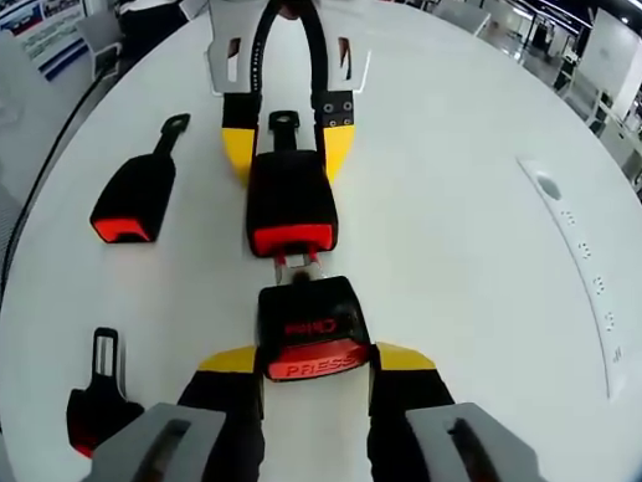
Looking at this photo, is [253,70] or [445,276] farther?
[445,276]

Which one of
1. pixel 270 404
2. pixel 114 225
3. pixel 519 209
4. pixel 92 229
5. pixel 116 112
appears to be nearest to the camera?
pixel 270 404

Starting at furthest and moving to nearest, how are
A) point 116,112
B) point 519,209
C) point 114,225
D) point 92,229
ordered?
point 116,112
point 519,209
point 92,229
point 114,225

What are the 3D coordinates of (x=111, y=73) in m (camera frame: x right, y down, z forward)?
(-1.394, -1.130, 1.068)

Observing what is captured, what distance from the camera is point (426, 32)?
1.716ft

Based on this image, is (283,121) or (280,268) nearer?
(280,268)

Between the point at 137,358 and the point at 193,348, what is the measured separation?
0.038 meters

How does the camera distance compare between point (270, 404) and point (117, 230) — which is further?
point (117, 230)

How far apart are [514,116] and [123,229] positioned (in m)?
0.502

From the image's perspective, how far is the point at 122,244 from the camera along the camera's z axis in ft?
0.493

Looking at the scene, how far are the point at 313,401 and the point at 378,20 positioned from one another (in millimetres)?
849

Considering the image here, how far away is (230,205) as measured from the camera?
0.174 meters

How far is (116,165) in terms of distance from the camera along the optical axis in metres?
0.194

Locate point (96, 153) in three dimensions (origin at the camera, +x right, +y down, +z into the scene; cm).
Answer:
(-25.4, -9.9, 20.5)

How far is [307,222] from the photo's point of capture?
0.135 metres

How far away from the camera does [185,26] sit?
0.552 m

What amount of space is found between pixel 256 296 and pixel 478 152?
0.251 meters

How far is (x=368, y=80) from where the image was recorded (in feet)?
0.950

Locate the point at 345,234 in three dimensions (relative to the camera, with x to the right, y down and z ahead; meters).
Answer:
(0.016, -0.004, 0.167)

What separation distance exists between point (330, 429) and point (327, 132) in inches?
6.51

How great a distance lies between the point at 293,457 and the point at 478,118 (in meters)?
0.380

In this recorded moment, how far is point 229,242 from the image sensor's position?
0.519ft

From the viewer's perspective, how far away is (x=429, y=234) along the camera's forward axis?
17.1 cm
